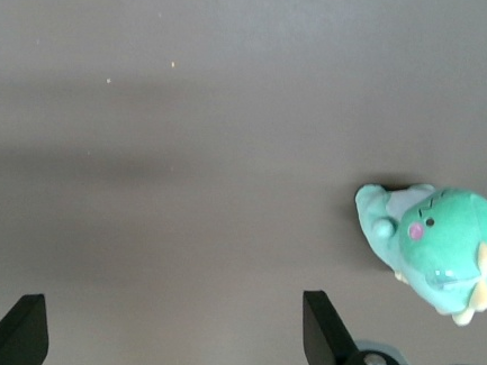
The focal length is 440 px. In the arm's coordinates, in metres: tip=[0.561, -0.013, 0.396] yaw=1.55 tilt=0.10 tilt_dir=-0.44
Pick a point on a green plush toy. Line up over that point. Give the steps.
Green plush toy: at (443, 249)
Where the gripper would land: (205, 123)
Gap right in the picture ≈ 0.230 m
Gap up in the picture ≈ -0.096 m
Picture right, in the arm's axes = (cos(yaw), sin(yaw)) = (cos(1.55), sin(1.55)) = (0.021, 1.000)
Picture up, in the arm's axes = (-sin(yaw), cos(yaw)) = (-1.000, 0.021)
Move = gap right * picture right + gap up * picture up = 0.230 * (0.021, 1.000) + (-0.096) * (-1.000, 0.021) = (0.101, 0.228) m
Goal = tip + move = (0.561, -0.013) + (0.101, 0.228) = (0.662, 0.215) m
Length of the move = sqrt(0.101^2 + 0.228^2) = 0.249 m
Lined up before moving (within 0.02 m)? 0.249 >= 0.02, so no
